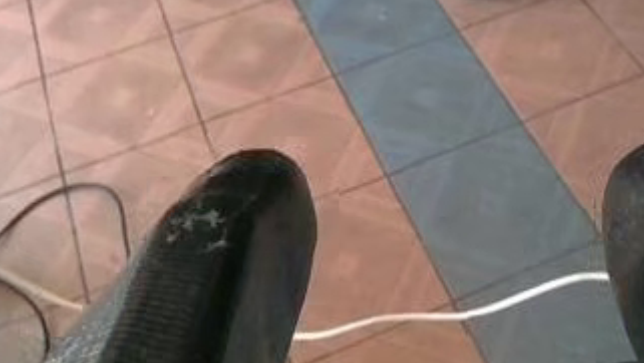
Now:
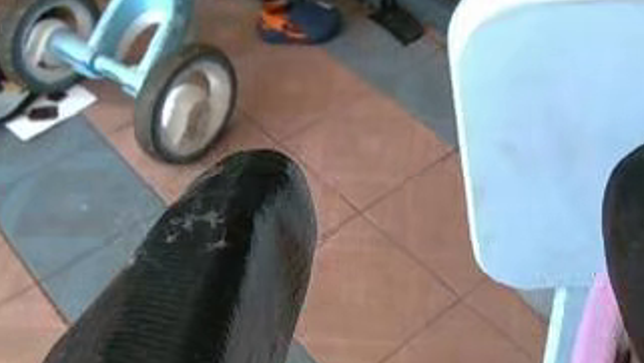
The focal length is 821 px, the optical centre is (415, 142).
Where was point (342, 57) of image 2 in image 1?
out of view
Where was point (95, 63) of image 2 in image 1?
out of view
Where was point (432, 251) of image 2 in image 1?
out of view
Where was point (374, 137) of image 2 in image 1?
out of view
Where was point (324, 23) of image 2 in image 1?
out of view
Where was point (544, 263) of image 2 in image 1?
out of view
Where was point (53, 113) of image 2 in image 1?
out of view
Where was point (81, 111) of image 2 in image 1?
out of view
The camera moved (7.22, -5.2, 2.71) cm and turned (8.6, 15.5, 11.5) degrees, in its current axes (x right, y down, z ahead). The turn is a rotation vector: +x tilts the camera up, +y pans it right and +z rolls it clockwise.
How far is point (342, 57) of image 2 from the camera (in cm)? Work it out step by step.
Match in image 1: out of view, so can't triangulate
Estimated depth ≈ 134.7 cm
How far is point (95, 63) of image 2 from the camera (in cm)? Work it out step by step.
Match in image 1: out of view, so can't triangulate
Estimated depth ≈ 119.7 cm
